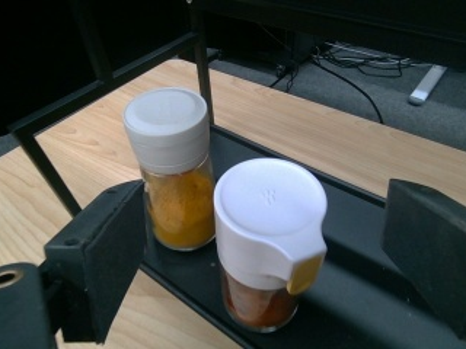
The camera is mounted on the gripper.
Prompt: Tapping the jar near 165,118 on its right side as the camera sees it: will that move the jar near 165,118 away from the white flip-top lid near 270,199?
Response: Yes.

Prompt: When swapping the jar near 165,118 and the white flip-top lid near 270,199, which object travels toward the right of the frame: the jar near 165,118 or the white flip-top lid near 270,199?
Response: The jar.

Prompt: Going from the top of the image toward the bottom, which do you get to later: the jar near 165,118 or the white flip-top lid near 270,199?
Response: The white flip-top lid.

